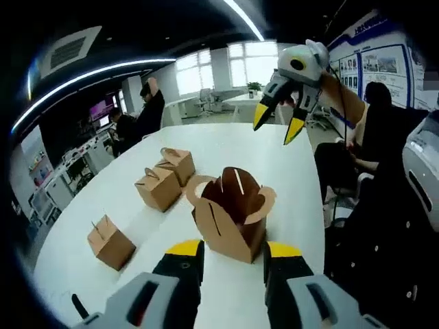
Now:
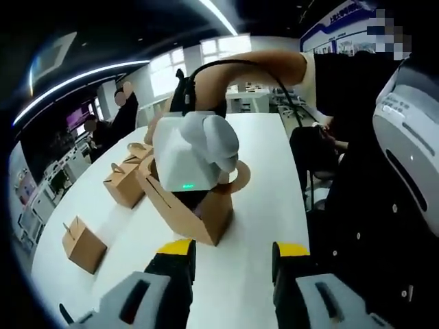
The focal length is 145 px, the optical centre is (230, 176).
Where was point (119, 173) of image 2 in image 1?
[152, 177]
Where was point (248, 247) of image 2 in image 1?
hidden
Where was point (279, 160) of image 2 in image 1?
[305, 179]
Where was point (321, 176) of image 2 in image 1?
[340, 192]
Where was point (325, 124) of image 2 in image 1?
[348, 140]
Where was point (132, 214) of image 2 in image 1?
[163, 218]
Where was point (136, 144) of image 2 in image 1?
[170, 150]
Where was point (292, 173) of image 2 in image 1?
[316, 193]
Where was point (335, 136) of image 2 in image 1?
[357, 155]
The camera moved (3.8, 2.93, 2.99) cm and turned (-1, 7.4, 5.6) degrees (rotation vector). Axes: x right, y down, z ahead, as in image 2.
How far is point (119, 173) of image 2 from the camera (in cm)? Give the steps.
In image 1: (152, 177)
Lens distortion: too large to triangulate
Depth by eye ≈ 31.2 cm
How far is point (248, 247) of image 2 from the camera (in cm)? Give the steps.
In image 1: hidden, so can't triangulate
Depth by eye ≈ 22.8 cm
